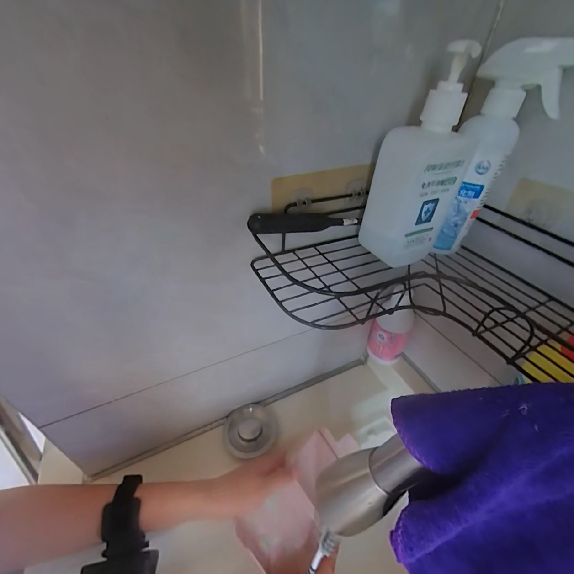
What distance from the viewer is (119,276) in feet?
0.877

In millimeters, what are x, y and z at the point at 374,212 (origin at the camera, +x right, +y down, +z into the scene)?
(97, -84, 320)

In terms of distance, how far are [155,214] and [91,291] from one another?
3.84 inches

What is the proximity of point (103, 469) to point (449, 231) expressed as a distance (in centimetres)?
56.9

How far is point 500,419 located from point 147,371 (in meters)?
0.350

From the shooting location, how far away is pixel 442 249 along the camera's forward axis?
35.3 cm

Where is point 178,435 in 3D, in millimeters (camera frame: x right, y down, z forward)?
(-171, 234, 450)

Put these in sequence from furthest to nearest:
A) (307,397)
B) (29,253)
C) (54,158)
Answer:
(307,397)
(29,253)
(54,158)

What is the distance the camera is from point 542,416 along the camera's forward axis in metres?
0.112

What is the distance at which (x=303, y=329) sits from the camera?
17.54 inches

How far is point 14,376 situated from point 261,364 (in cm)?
28.3

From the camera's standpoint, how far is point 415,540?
0.476ft

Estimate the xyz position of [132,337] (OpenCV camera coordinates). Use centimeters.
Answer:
(-16.8, 5.4, 31.1)

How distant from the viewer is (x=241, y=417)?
0.473 meters

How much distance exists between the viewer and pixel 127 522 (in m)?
0.313

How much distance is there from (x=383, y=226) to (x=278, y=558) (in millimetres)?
421

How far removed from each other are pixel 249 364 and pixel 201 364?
0.076 meters

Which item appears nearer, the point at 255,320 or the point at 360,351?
the point at 255,320

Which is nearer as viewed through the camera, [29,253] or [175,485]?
[29,253]

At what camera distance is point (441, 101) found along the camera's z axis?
0.836 ft

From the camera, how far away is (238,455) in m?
0.436

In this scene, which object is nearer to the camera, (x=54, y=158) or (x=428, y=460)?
(x=428, y=460)

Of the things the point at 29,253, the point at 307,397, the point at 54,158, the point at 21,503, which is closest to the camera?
the point at 54,158
